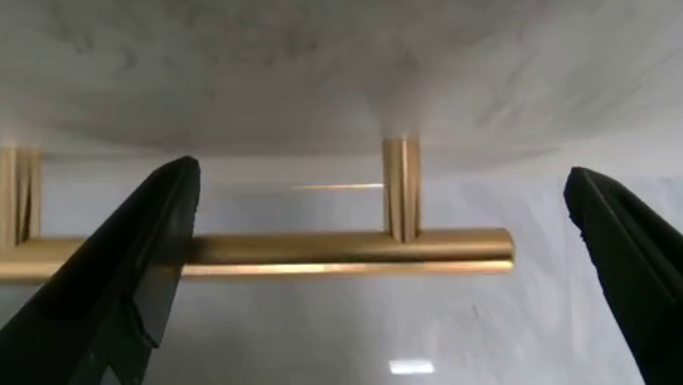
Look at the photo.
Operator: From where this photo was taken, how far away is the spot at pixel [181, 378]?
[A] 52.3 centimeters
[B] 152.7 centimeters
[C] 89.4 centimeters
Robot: [A]
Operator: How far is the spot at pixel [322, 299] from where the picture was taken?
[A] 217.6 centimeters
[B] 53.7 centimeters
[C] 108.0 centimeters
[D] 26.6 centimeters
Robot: [B]
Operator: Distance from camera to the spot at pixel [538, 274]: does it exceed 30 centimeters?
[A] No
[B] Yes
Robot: [B]
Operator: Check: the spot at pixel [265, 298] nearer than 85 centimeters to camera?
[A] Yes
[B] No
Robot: [A]
